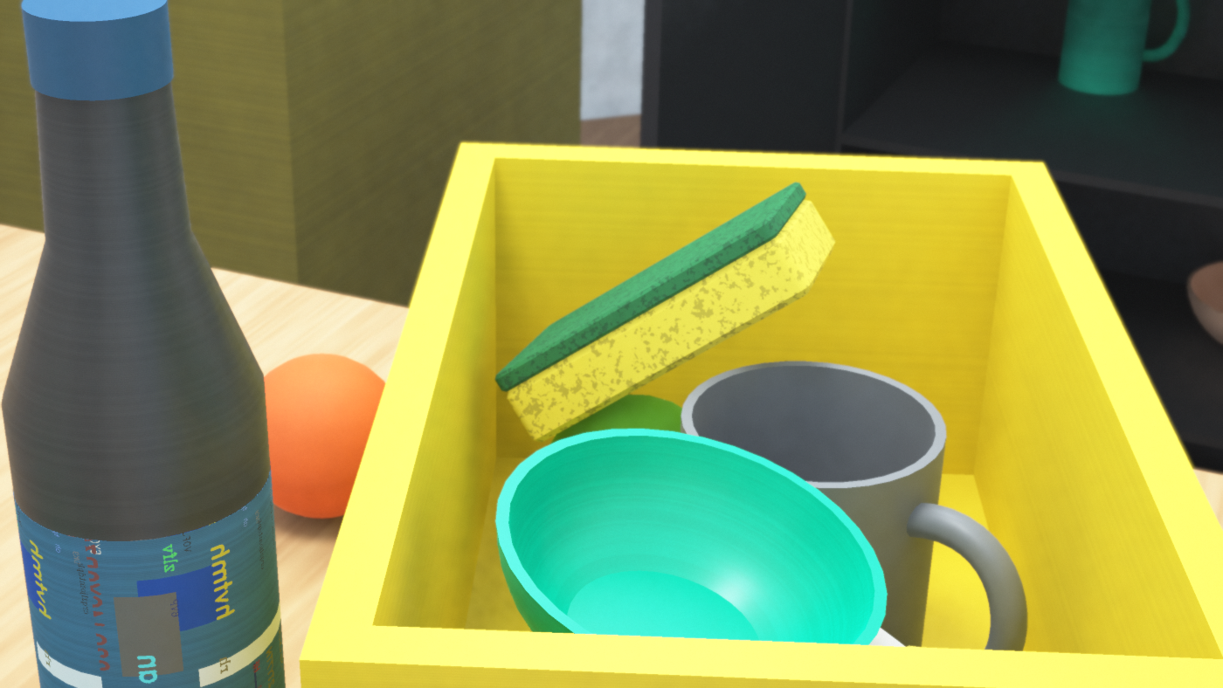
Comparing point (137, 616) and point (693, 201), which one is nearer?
point (137, 616)

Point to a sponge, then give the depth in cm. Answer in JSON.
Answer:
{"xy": [668, 313], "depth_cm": 55.0}

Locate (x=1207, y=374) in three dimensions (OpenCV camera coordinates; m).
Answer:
(0.501, 0.025, 1.557)

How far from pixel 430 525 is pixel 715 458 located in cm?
7.6

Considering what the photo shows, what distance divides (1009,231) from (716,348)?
11.0 cm

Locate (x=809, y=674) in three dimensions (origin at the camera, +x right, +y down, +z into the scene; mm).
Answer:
(40, 66, 370)

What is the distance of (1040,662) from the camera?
14.79 inches

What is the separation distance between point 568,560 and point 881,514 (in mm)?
93

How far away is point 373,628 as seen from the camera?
381 millimetres

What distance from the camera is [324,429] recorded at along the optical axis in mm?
612

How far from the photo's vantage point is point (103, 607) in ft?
1.40

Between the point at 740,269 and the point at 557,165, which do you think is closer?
the point at 740,269

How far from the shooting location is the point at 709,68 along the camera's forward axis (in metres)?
1.29

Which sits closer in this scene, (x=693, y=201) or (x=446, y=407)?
(x=446, y=407)

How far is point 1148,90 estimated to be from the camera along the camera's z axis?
5.260ft

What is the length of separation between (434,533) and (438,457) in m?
0.02

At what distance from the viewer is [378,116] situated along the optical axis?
1594 mm

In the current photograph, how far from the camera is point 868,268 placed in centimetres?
64.1
